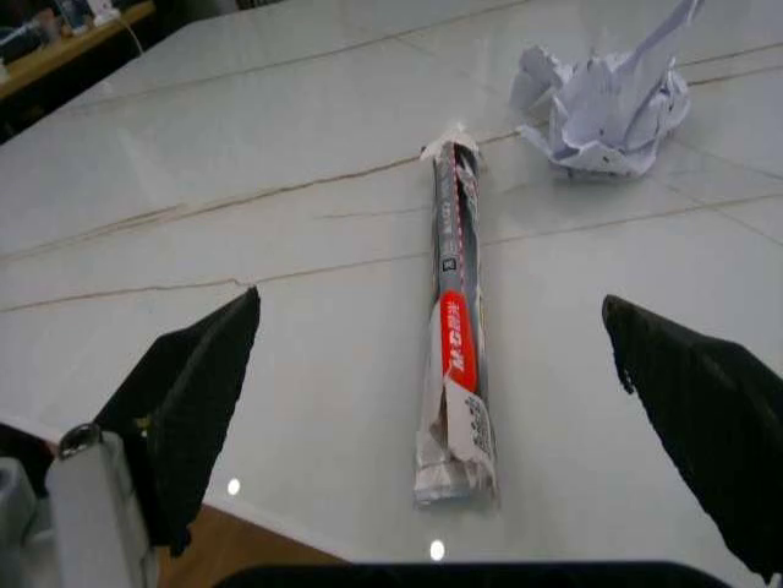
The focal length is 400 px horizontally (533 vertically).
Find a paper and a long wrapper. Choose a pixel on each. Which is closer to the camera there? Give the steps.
Paper: at (616, 103), depth ≈ 23.6 cm
Long wrapper: at (455, 441), depth ≈ 14.9 cm
Depths: 14.9 < 23.6
Answer: long wrapper
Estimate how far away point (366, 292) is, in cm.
25.3
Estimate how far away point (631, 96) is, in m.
0.23
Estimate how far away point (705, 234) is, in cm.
21.7
